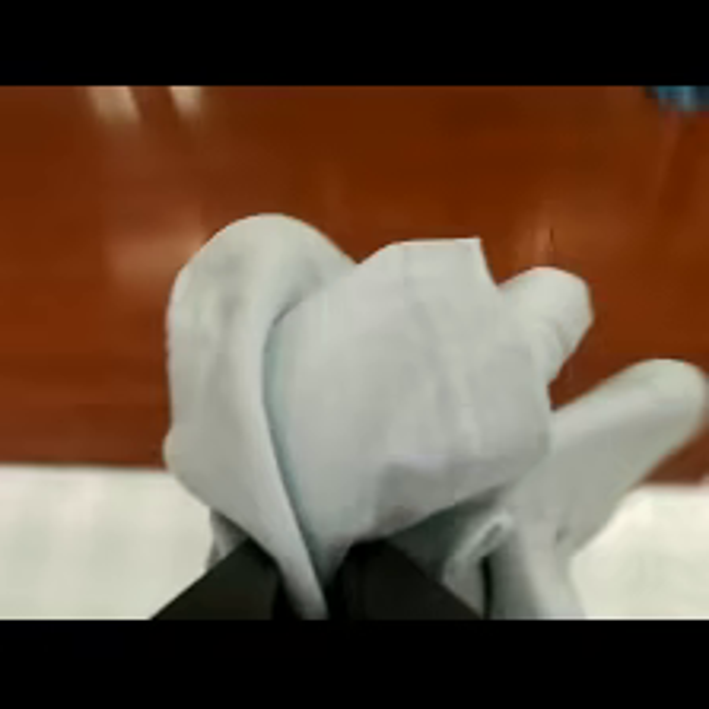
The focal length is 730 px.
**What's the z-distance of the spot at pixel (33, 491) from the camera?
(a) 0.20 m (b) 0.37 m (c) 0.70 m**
c

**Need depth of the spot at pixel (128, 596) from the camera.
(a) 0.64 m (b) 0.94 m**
a

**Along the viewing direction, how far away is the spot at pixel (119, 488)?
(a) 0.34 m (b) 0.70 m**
b

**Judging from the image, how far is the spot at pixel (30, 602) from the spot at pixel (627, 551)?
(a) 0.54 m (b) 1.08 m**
a

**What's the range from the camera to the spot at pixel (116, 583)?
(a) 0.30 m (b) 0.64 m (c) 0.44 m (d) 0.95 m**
b

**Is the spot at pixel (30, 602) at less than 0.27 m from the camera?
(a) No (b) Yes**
a

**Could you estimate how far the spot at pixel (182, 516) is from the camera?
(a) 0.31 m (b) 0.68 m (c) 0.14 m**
b

